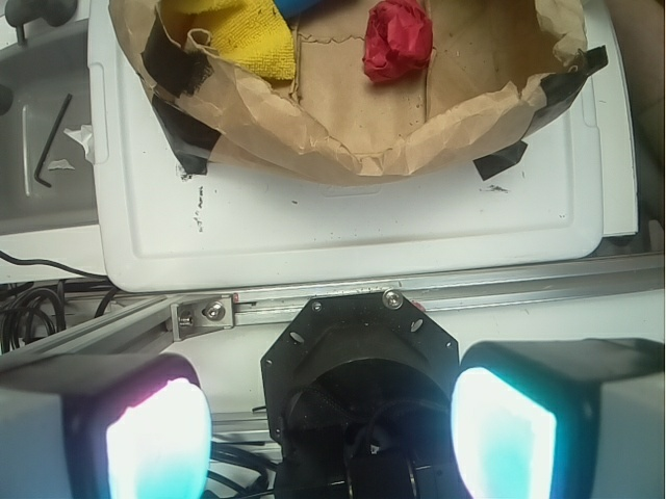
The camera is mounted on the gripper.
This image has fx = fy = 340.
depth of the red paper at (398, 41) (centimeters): 23.1
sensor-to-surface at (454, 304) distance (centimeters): 27.9
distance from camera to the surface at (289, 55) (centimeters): 24.9
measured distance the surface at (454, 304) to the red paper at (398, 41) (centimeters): 20.3
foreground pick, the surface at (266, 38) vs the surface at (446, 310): surface at (266, 38)
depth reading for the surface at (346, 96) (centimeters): 26.7
